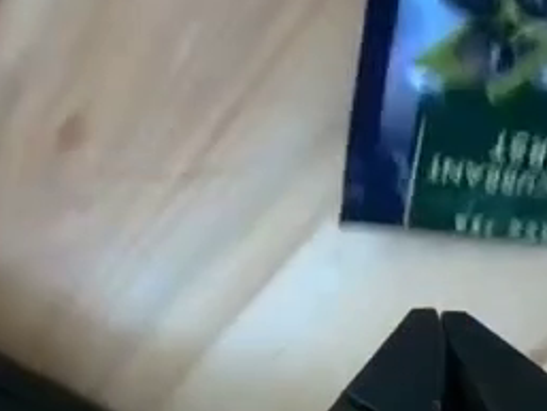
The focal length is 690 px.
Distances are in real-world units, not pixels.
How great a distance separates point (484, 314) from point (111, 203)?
0.259ft

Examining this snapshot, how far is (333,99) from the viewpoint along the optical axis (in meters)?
0.127

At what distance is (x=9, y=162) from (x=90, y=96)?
0.022 m

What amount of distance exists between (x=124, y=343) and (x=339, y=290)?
0.051 metres

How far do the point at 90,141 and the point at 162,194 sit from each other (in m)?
0.017

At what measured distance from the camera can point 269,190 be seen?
0.452ft

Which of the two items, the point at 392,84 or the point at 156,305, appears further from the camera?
the point at 156,305

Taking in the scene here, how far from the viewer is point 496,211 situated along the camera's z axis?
0.402ft

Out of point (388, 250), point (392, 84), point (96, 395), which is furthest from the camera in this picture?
point (96, 395)

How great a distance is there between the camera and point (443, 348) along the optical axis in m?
0.088

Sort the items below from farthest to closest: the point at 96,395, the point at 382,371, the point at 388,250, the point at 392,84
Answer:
1. the point at 96,395
2. the point at 388,250
3. the point at 392,84
4. the point at 382,371

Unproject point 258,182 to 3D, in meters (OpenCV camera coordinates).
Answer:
(-0.002, -0.004, 0.137)

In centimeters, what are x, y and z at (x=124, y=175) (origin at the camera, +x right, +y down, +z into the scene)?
(-2.8, -0.6, 14.2)

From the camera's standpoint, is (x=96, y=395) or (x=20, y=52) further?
(x=96, y=395)

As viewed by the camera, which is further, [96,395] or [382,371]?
[96,395]

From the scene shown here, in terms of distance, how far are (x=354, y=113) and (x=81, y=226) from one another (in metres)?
0.063

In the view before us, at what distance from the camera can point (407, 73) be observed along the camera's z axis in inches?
4.48

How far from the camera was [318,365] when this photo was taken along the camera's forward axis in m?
0.153

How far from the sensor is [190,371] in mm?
159

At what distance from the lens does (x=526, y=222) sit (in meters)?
0.122

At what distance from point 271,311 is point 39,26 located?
0.070 metres

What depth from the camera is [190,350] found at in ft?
0.514

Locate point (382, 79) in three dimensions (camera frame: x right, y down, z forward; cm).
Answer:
(1.8, -2.1, 11.5)
